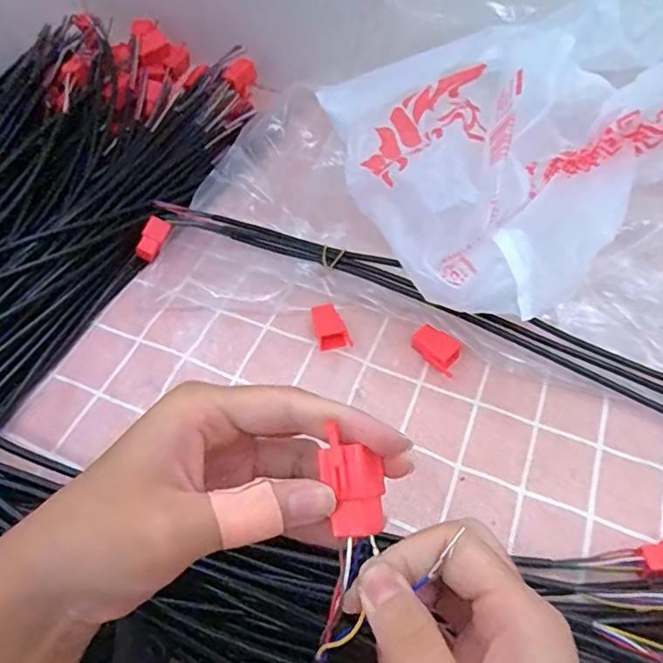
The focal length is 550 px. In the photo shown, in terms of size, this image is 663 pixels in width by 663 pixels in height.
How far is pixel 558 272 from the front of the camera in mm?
329

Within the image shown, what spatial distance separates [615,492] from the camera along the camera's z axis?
0.328m

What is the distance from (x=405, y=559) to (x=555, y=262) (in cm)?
21.6

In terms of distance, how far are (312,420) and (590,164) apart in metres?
0.295

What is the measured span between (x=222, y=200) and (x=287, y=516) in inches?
13.90

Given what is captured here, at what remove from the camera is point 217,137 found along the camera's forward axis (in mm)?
495

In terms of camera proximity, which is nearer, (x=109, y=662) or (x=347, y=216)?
(x=109, y=662)

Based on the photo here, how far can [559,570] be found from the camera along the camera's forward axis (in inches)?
11.59

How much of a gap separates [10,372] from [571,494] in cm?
36.6

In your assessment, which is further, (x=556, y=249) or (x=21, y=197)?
(x=21, y=197)

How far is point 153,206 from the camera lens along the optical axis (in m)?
0.442

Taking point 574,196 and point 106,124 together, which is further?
point 106,124

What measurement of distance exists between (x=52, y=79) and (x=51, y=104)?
0.111 ft

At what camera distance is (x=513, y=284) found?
0.321 meters

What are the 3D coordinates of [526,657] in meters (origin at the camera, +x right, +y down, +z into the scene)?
(0.055, 0.093, 0.155)

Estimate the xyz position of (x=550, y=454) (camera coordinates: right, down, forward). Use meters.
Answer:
(0.137, 0.077, 0.342)

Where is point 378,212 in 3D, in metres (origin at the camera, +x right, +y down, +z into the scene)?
(0.030, -0.076, 0.350)

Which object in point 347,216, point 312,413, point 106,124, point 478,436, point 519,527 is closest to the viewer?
point 312,413

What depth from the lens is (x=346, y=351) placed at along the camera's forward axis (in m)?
0.386

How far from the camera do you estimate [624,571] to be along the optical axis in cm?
29.2

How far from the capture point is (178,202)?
0.455 m

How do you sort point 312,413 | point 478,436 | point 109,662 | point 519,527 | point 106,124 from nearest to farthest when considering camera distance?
point 312,413 → point 109,662 → point 519,527 → point 478,436 → point 106,124

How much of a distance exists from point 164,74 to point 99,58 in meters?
0.057
